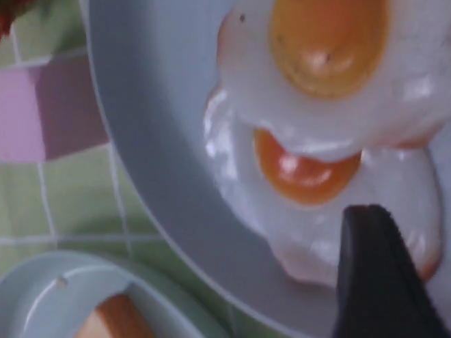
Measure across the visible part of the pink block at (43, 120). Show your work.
True span ~ 3.6 cm
Endpoints: (30, 67), (53, 158)
Span in pixels = sqrt((53 - 30)**2 + (158 - 67)**2) = 94 px
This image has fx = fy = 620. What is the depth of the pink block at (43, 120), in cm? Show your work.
Depth = focal length * true span / span in pixels = 620 * 3.6 / 94 = 23.7 cm
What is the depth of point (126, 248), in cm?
26.8
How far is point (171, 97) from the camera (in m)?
0.235
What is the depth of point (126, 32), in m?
0.235
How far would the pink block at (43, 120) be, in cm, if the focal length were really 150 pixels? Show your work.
Depth = focal length * true span / span in pixels = 150 * 3.6 / 94 = 5.7 cm
